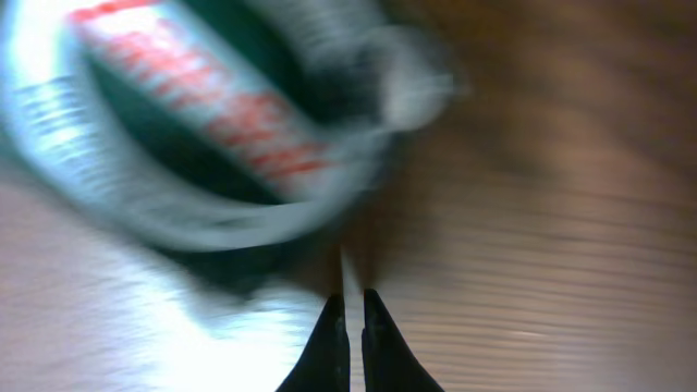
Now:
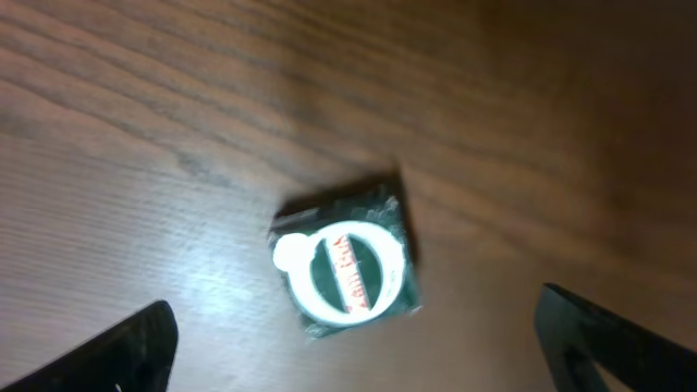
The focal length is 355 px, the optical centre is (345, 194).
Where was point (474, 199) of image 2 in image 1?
out of view
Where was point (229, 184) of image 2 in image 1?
[524, 169]
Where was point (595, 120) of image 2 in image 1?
out of view
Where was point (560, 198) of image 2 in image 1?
out of view
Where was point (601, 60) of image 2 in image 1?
out of view
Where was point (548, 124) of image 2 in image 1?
out of view
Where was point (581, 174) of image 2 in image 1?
out of view
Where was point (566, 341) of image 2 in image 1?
on the gripper
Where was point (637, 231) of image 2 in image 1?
out of view
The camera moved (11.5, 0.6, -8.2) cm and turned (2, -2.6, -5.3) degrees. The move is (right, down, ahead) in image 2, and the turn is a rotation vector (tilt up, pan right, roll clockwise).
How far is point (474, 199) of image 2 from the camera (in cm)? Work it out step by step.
Same point in image 1: out of view, so can't triangulate
Depth ≈ 19.7 cm
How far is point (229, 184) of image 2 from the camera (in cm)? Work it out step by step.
Same point in image 1: (524, 169)
Lens distortion: small
With the camera's turn undone = (524, 169) rotated by (-2, 2.6, 5.3) degrees = (545, 199)
Shift in x = 545 - 229 = 316 px
Pixels from centre = 545 - 345 = 200 px
Depth = (focal length * move right - pixels from centre * move ahead) / shift = (355 * 11.5 - 200 * (-8.2)) / 316 = (4082.5 - (-1640)) / 316 = 5722.5 / 316 = 18.1 cm
